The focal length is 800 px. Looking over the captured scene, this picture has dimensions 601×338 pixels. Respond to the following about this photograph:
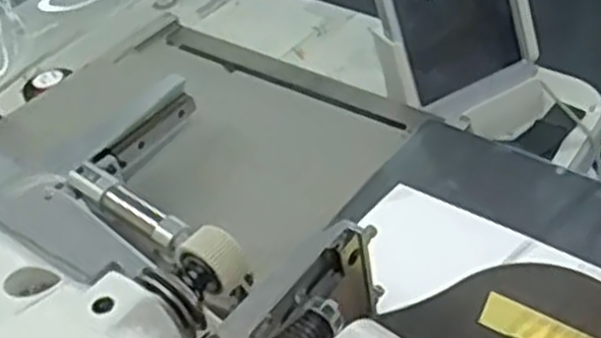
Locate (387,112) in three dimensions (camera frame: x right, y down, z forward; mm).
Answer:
(74, -48, 674)

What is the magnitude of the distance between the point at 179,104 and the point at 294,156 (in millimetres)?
98

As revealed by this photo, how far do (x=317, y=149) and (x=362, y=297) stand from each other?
22.3 centimetres

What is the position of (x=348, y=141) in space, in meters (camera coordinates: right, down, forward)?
(0.040, -0.023, 0.658)

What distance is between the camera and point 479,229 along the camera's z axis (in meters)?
0.553

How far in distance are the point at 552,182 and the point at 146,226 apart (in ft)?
0.936

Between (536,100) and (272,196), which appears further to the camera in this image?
(536,100)

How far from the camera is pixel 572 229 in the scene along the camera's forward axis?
1.746 ft

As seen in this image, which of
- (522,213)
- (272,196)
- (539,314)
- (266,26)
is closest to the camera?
(539,314)

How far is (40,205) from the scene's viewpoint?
18.87 inches

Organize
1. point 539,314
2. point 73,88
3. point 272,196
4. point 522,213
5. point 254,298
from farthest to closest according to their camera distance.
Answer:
point 73,88, point 272,196, point 522,213, point 539,314, point 254,298

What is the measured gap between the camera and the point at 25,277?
23.6cm

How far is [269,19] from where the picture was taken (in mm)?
1017

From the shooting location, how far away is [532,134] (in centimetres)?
78.5

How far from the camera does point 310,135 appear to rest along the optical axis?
660 millimetres

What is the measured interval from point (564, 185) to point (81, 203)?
32.4 centimetres

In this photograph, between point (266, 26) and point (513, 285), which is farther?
point (266, 26)

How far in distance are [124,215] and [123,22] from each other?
678 mm

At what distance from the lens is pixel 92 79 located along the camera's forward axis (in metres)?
0.752

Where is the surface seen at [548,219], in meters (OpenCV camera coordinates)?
(0.171, 0.035, 0.542)

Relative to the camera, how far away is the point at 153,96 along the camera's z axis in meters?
0.610

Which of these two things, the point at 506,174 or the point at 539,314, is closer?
the point at 539,314
